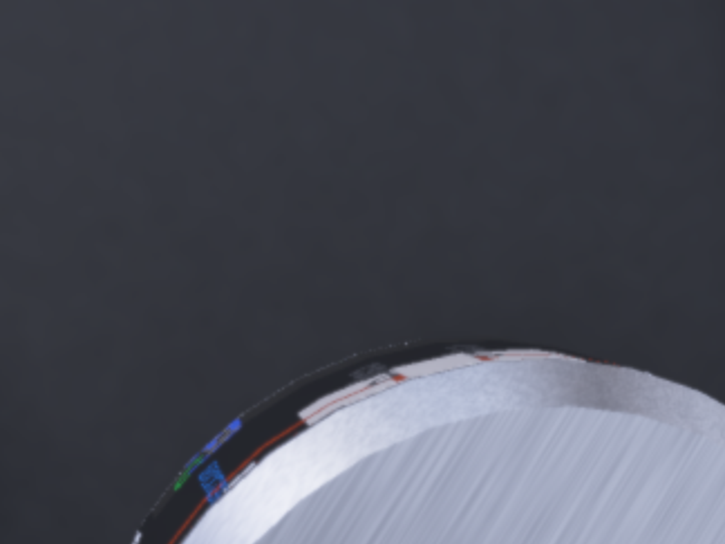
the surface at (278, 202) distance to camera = 15.7 centimetres
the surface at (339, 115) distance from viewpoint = 15.7 centimetres
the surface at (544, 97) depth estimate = 16.2 centimetres
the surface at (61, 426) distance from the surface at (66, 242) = 2.0 centimetres
